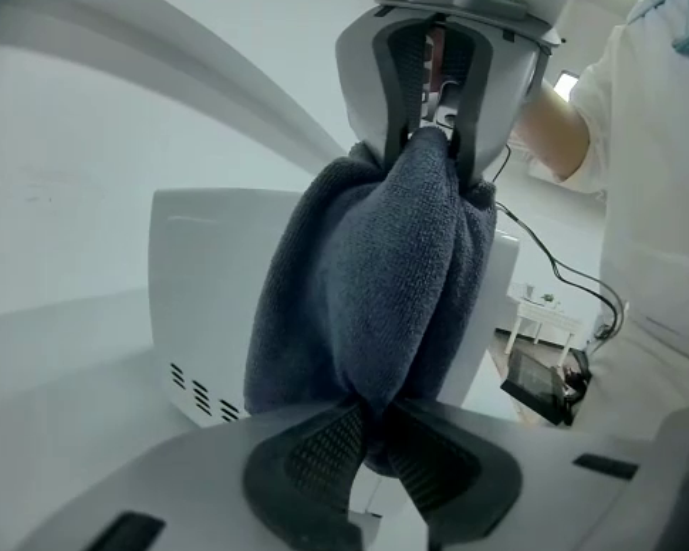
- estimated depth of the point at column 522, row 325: 280 cm.
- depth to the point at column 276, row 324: 10 cm.
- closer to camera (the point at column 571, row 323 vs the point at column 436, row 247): The point at column 436, row 247.
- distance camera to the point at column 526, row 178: 302 cm.
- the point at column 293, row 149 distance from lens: 98 cm.
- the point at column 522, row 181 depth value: 307 cm.
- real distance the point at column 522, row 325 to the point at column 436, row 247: 409 cm.
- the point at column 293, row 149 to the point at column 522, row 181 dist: 427 cm.
